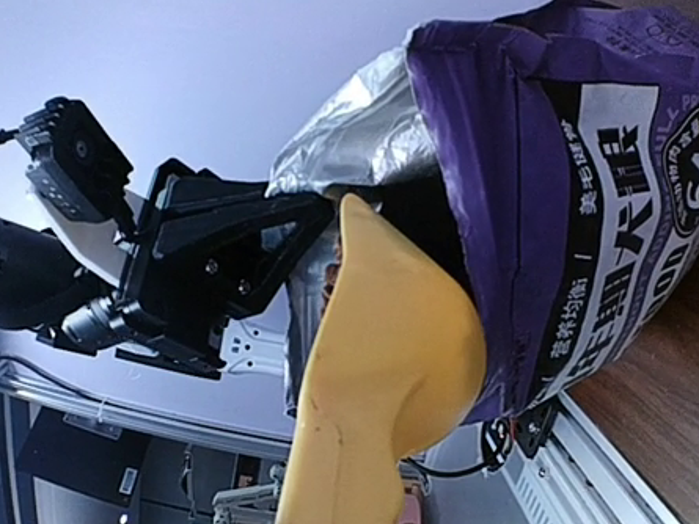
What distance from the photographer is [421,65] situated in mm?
158

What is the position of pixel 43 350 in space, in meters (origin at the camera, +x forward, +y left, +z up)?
(0.746, 0.487, -0.142)

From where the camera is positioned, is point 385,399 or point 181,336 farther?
point 181,336

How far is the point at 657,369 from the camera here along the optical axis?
0.345 meters

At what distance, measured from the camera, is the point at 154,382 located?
2.517ft

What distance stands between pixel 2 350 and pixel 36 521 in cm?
394.3

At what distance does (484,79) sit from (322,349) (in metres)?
0.103

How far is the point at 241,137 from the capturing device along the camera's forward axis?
27.11 inches

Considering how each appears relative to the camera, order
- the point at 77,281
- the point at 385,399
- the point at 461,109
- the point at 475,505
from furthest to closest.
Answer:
the point at 475,505
the point at 77,281
the point at 461,109
the point at 385,399

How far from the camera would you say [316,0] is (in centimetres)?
65.3

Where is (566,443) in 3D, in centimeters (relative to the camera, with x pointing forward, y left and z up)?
(44.4, -20.0, -16.5)

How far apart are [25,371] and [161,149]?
437 millimetres

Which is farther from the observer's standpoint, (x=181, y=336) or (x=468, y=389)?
(x=181, y=336)

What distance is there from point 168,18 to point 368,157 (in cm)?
58.4

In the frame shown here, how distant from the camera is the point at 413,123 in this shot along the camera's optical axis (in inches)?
7.50

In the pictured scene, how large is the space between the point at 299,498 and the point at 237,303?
174 mm

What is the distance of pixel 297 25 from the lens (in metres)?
0.659

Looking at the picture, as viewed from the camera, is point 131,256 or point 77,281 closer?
point 131,256

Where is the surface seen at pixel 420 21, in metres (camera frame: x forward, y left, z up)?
(0.666, -0.098, 0.324)

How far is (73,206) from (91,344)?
0.138 meters

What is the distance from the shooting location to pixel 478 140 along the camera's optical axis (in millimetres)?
159

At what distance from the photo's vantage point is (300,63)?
0.671 metres

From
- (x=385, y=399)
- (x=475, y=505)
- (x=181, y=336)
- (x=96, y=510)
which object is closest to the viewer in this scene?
(x=385, y=399)
